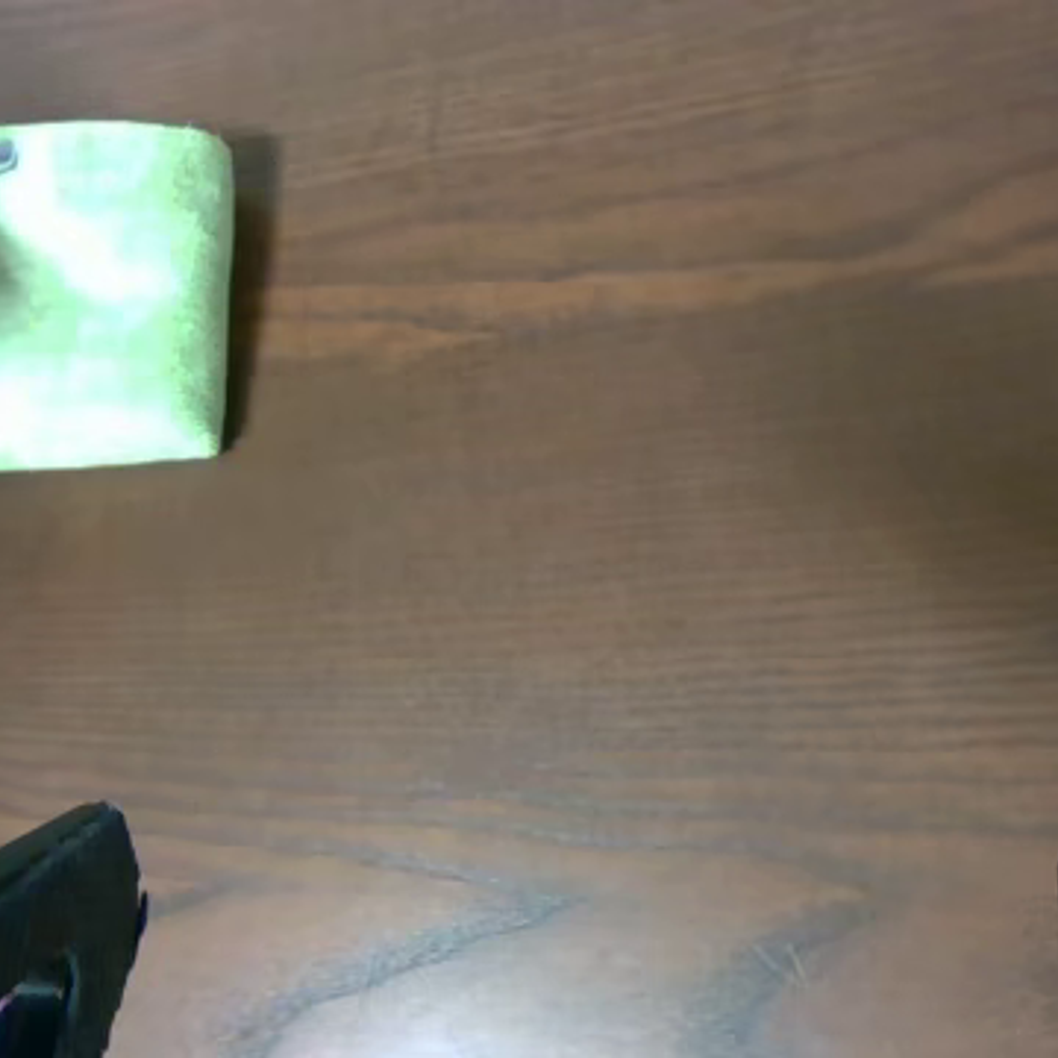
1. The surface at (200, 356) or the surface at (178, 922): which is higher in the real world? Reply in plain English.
Of the surface at (200, 356) and the surface at (178, 922), the surface at (200, 356) is higher.
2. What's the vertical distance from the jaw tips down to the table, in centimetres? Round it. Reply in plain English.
To bring its tips level with the table, the hand must descend 18 cm.
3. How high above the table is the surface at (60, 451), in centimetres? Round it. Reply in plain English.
The surface at (60, 451) is 2 cm above the table.
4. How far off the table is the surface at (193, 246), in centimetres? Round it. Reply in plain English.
The surface at (193, 246) is 3 cm above the table.
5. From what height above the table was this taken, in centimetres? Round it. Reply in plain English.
The camera is 28 cm above the table.
